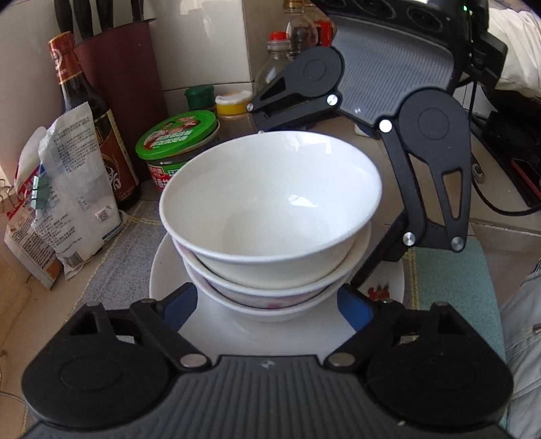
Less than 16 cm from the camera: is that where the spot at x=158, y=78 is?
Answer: no
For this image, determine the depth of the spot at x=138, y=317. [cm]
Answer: The depth is 8 cm.
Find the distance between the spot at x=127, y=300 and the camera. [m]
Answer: Its depth is about 0.20 m.
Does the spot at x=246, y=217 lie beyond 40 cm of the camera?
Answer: no
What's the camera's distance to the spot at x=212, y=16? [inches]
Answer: Estimated at 9 in.
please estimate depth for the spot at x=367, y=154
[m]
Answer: Roughly 0.34 m.
